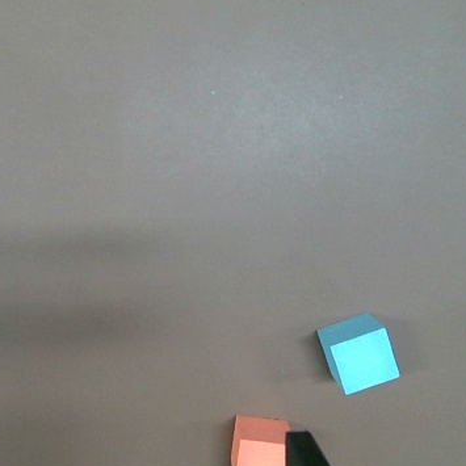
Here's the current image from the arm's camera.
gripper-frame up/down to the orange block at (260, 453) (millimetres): 206 down
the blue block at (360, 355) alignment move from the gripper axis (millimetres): 216 right, 91 down
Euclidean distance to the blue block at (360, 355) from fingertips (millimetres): 434
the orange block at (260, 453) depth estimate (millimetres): 562
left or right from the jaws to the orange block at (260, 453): right
